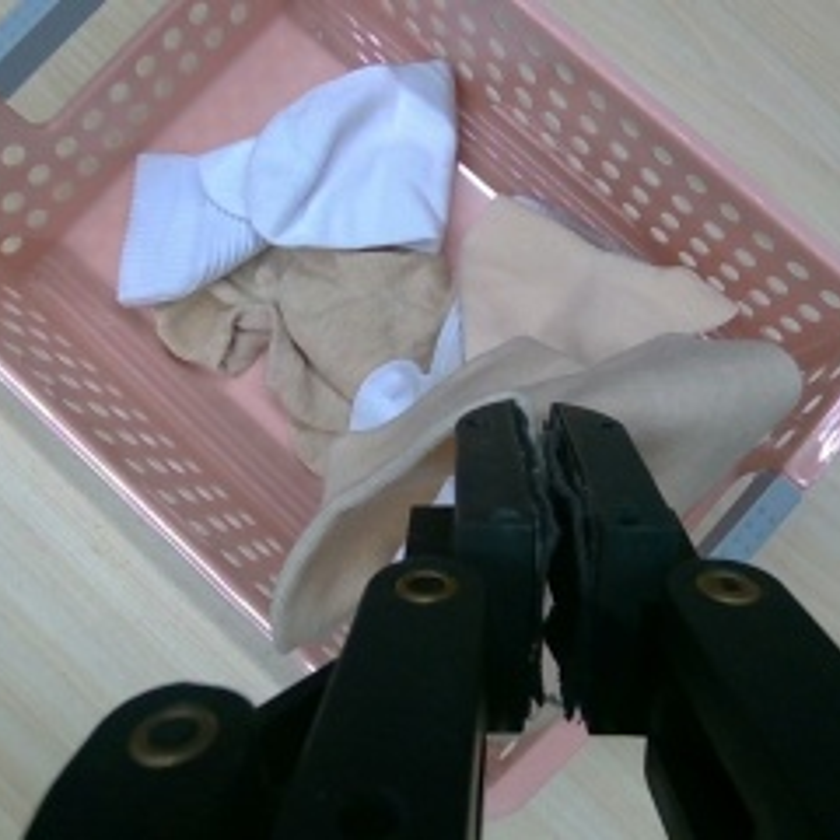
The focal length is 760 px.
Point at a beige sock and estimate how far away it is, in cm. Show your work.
Pixel: (565, 292)
Edge pixels: (456, 274), (711, 290)
Size in pixels = √((711 - 456)² + (290 - 274)²) = 256 px
Physical size ≈ 9.5 cm
Depth = focal length · physical size / size in pixels = 760 · 9.5 / 256 = 28.2 cm
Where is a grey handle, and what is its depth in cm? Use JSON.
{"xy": [12, 54], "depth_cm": 25.8}
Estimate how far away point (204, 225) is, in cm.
31.1
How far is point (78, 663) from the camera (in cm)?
31.6
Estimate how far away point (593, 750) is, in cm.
31.0
